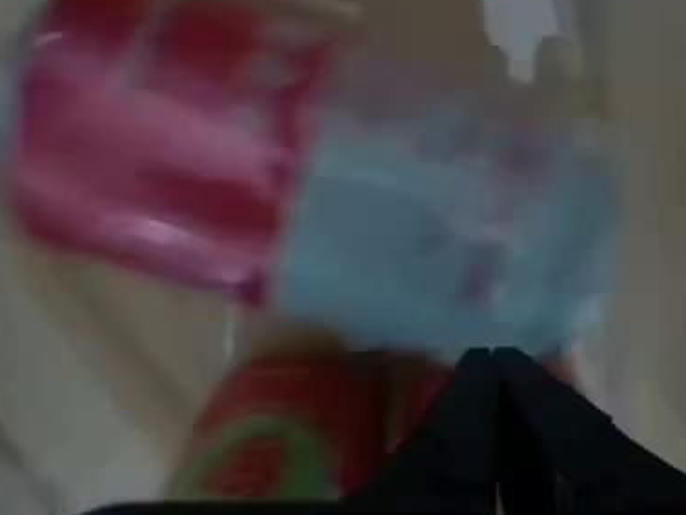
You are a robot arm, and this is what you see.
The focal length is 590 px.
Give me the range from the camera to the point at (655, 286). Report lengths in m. 0.180m from the camera.
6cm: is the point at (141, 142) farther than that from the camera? Yes.
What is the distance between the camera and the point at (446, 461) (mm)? That's 63mm.
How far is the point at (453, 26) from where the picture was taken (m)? Depth: 0.159m.
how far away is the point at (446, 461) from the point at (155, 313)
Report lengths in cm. 16.2cm or so.
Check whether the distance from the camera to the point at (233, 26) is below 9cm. No.
